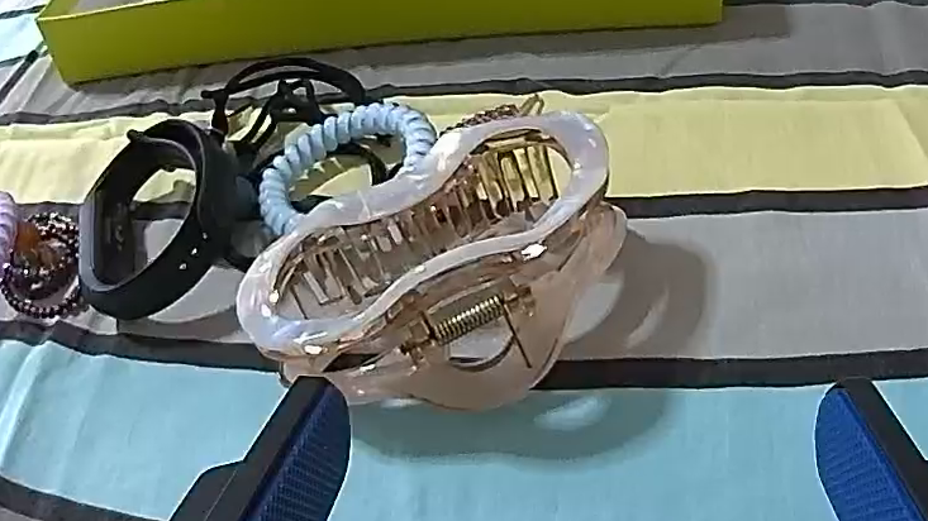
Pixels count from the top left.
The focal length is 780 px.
On the image's horizontal axis, does the black wristband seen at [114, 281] fall left or right of the metal hair clip?
=> left
Considering the gripper fingers open to 6 inches, is the metal hair clip narrow enough to fit between them? (yes/no)
=> yes
